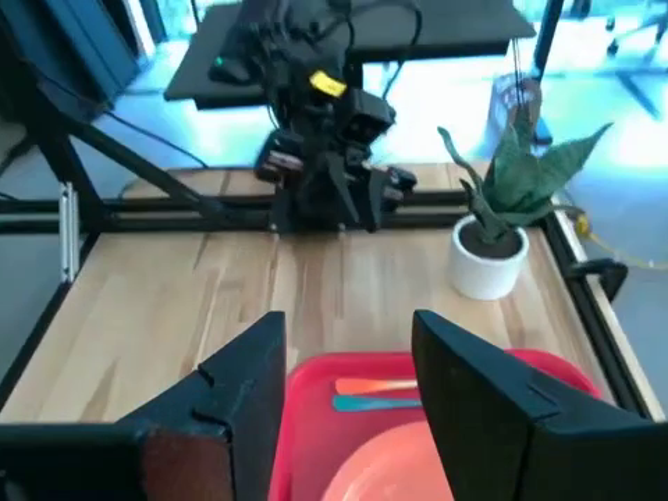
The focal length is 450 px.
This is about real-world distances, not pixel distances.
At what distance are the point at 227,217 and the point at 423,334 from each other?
667 millimetres

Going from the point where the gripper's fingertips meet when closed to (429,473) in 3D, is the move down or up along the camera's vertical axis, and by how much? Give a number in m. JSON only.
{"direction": "down", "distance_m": 0.209}

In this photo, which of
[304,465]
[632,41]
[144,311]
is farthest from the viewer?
[632,41]

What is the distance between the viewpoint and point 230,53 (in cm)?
101.9

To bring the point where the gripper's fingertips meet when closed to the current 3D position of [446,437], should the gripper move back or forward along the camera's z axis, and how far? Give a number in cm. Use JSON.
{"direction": "back", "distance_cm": 2.2}

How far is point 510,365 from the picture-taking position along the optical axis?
0.254 ft

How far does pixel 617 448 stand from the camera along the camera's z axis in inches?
1.86

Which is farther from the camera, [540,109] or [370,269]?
[540,109]

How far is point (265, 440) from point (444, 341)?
0.038 metres

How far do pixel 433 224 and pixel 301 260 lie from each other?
21.8cm

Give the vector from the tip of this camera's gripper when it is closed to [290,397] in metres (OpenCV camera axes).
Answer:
(-0.056, 0.151, 0.408)

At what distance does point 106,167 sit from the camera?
795mm

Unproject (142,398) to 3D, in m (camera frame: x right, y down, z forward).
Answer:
(-0.234, 0.181, 0.537)

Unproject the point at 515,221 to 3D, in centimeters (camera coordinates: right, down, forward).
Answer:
(20.4, -3.2, 51.9)

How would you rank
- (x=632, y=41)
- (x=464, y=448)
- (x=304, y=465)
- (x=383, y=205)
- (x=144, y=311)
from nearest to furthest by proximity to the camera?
(x=464, y=448), (x=304, y=465), (x=383, y=205), (x=144, y=311), (x=632, y=41)

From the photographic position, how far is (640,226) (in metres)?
1.923

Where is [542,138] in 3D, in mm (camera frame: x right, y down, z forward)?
(1052, -569, 2336)

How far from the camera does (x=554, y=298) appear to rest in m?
0.618

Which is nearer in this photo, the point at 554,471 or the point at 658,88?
the point at 554,471

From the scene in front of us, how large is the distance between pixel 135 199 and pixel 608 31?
145.68 inches

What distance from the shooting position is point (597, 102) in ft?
8.602

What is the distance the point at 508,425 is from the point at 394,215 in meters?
0.674

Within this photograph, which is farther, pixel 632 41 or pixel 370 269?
pixel 632 41

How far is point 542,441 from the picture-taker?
0.059 meters

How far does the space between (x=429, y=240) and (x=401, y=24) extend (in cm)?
52.9

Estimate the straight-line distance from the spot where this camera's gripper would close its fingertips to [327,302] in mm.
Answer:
524

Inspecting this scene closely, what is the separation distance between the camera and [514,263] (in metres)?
0.580
